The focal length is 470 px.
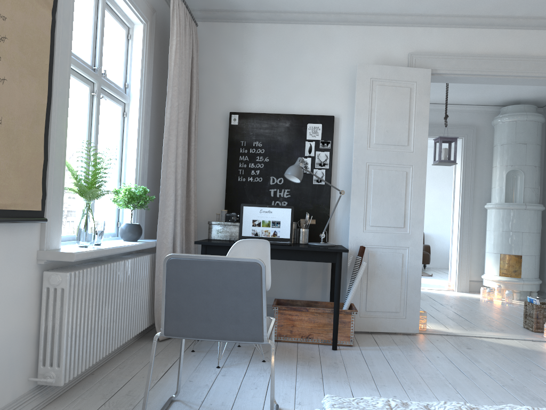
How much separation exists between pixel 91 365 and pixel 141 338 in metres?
1.04

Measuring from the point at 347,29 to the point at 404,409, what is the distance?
3962 millimetres

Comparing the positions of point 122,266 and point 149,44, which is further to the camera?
point 149,44

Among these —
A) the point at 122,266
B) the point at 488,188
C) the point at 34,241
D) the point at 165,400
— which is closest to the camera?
the point at 34,241

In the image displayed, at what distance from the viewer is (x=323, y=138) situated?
13.9 feet

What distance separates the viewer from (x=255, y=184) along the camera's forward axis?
4274 mm

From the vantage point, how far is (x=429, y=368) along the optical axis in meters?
3.20

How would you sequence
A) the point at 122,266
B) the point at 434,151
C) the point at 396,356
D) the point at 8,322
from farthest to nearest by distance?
the point at 434,151 → the point at 396,356 → the point at 122,266 → the point at 8,322

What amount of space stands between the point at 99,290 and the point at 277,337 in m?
1.56

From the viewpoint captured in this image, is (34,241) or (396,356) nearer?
(34,241)

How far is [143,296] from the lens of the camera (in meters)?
3.39

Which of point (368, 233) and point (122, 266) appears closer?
point (122, 266)

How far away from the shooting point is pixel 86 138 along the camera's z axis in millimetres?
2914

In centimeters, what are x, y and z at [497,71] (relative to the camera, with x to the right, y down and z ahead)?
(198, -125, 418)

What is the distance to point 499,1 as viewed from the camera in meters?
3.86

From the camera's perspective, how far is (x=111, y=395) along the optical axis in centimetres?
245

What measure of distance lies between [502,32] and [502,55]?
0.22m

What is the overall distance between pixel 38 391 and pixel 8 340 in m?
0.38

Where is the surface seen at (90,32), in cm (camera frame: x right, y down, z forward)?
(-112, -112, 292)

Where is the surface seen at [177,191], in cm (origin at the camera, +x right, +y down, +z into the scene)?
(-73, -17, 365)

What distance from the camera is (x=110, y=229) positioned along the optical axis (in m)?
3.39

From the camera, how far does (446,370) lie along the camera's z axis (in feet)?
10.4

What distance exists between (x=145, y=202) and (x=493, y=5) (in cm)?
324
